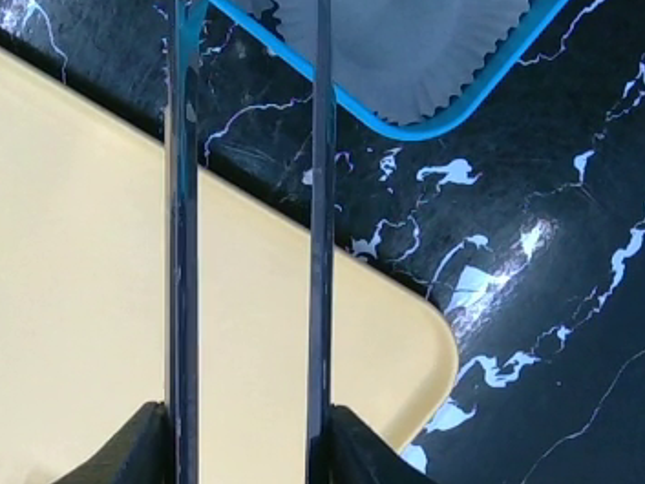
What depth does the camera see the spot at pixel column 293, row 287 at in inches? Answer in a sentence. The camera is 11.5 inches from the spot at pixel column 293, row 287.
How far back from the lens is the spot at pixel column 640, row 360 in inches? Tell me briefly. 12.3 inches, roughly.
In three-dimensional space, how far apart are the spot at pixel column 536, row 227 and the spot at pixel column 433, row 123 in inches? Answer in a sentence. It's about 2.8 inches.
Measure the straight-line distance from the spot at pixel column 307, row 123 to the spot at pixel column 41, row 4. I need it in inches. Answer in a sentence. That's roughly 4.1 inches.
